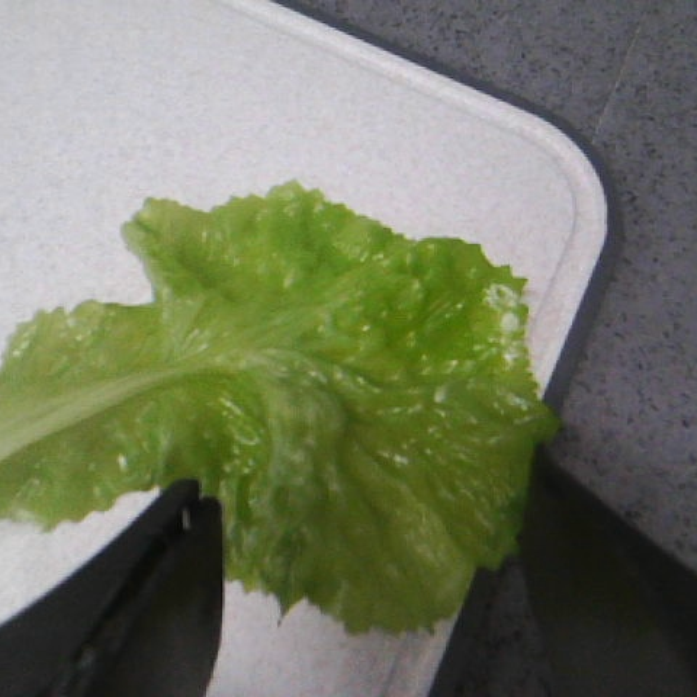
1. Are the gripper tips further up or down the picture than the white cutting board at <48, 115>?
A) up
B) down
B) down
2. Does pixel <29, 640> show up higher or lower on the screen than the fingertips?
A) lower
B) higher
A) lower
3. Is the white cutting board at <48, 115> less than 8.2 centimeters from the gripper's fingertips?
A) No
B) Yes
A) No
